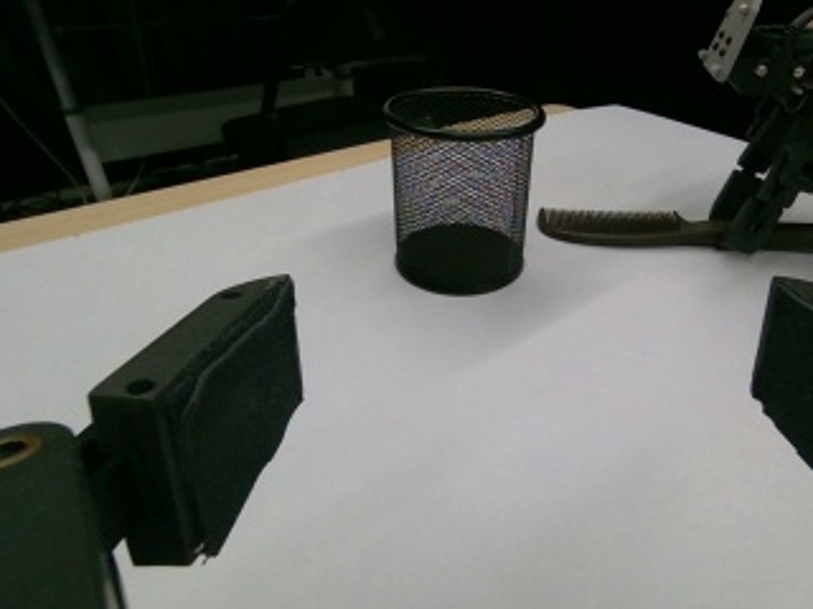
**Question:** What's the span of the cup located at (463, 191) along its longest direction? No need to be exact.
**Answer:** roughly 0.13 m

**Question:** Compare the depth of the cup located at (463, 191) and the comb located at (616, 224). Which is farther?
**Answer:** the comb

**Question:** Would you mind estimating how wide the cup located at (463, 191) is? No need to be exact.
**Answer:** roughly 0.07 m

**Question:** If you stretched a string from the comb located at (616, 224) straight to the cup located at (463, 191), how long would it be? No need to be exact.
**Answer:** roughly 0.14 m

